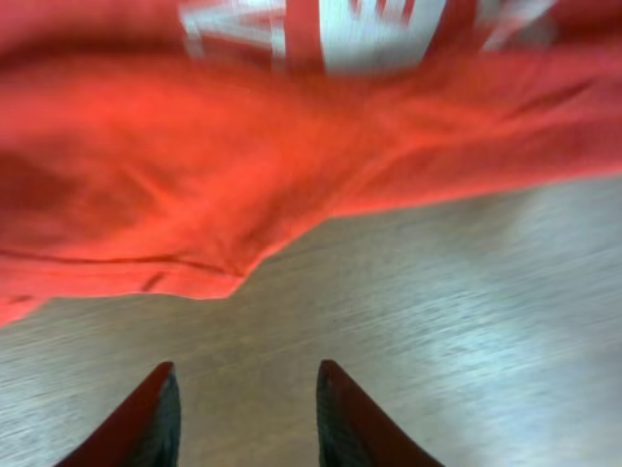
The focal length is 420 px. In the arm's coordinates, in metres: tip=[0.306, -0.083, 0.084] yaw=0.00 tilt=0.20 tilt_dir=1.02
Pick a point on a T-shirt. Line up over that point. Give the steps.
T-shirt: pixel (96, 147)
Going straight down, the gripper lands at: (226, 248)
Offset right in the picture ≈ -0.052 m
Offset up in the picture ≈ 0.045 m
Picture right, in the arm's axes = (cos(yaw), sin(yaw)) = (cos(0.00), sin(0.00)) = (1.000, 0.000)
Picture up, in the arm's axes = (-sin(yaw), cos(yaw)) = (0.000, 1.000)
Move = offset right × picture right + offset up × picture up = -0.052 × (1.000, 0.000) + 0.045 × (0.000, 1.000) = (-0.052, 0.045) m
New position = tip + move = (0.306, -0.083) + (-0.052, 0.045) = (0.254, -0.038) m
Distance to move = √((-0.052)² + 0.045²) = 0.069 m
Lined up to begin with (within 0.02 m)? 0.069 ≥ 0.02, so no
